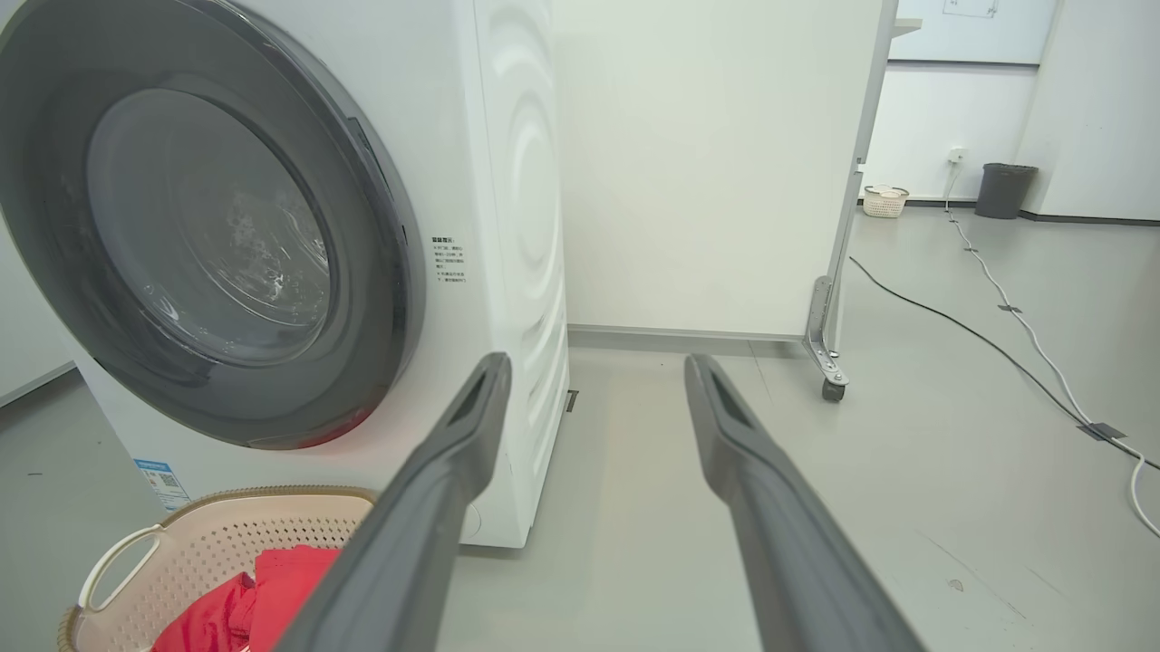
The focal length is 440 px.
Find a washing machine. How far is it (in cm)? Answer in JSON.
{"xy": [279, 182], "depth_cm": 41.2}
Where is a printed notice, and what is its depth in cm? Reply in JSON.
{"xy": [449, 252], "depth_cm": 40.8}
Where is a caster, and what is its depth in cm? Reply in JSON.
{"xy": [831, 390], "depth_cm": 86.1}
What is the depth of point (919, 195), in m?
2.383
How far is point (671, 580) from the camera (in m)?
0.571
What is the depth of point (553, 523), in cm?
66.7
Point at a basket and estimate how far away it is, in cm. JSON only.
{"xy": [247, 522], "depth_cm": 54.9}
